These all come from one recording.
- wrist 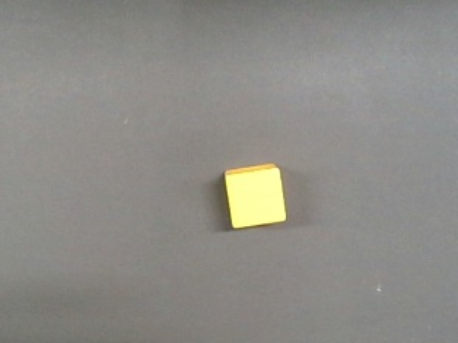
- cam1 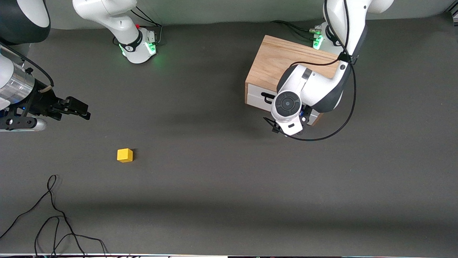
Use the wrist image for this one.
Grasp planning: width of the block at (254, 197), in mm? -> 54 millimeters.
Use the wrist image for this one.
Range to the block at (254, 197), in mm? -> 521 millimeters.
